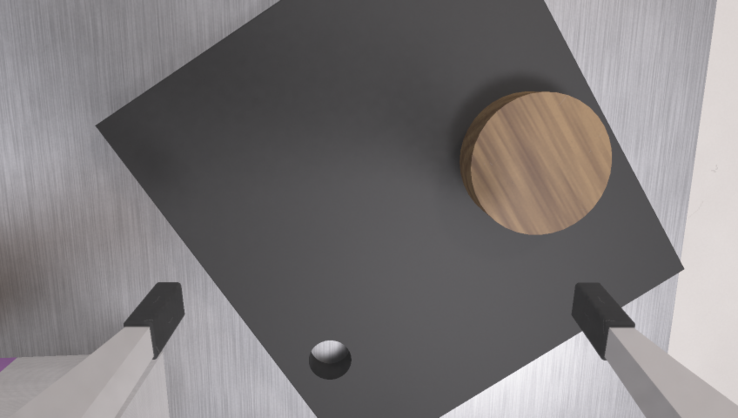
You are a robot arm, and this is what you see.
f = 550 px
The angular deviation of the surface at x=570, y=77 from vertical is 90°.
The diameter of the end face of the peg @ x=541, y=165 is 5.0 cm.
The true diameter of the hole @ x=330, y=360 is 1.7 cm.
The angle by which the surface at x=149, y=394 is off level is 90°.
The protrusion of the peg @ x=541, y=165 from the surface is 1.7 cm.
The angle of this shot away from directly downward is 13°.
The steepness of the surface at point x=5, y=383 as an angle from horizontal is 90°.
